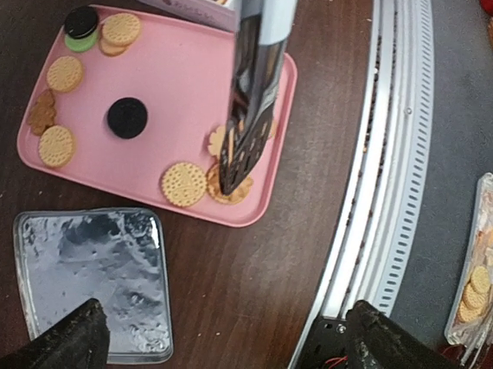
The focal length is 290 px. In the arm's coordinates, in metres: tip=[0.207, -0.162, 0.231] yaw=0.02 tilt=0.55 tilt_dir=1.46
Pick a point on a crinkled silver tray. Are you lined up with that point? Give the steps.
Crinkled silver tray: pixel (104, 254)
Where the gripper would land: (210, 242)
Error right in the picture ≈ -0.119 m
Error up in the picture ≈ -0.019 m
Picture right, in the arm's axes = (cos(yaw), sin(yaw)) = (cos(0.02), sin(0.02)) = (1.000, 0.020)
Picture up, in the arm's axes = (-sin(yaw), cos(yaw)) = (-0.020, 1.000)
Move = error right × picture right + error up × picture up = -0.119 × (1.000, 0.020) + (-0.019) × (-0.020, 1.000) = (-0.119, -0.021) m
Goal = tip + move = (0.207, -0.162) + (-0.119, -0.021) = (0.088, -0.183) m
Distance to move = √((-0.119)² + (-0.021)²) = 0.121 m
Lined up (within 0.02 m)? 0.121 ≥ 0.02, so no
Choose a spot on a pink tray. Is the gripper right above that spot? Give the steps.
Pink tray: pixel (176, 68)
Where the gripper would land: (210, 242)
Error right in the picture ≈ -0.042 m
Error up in the picture ≈ 0.199 m
Picture right, in the arm's axes = (cos(yaw), sin(yaw)) = (cos(0.02), sin(0.02)) = (1.000, 0.020)
Picture up, in the arm's axes = (-sin(yaw), cos(yaw)) = (-0.020, 1.000)
Move = error right × picture right + error up × picture up = -0.042 × (1.000, 0.020) + 0.199 × (-0.020, 1.000) = (-0.046, 0.198) m
Goal = tip + move = (0.207, -0.162) + (-0.046, 0.198) = (0.161, 0.036) m
Distance to move = √((-0.046)² + 0.198²) = 0.203 m
Lined up (within 0.02 m)? 0.203 ≥ 0.02, so no
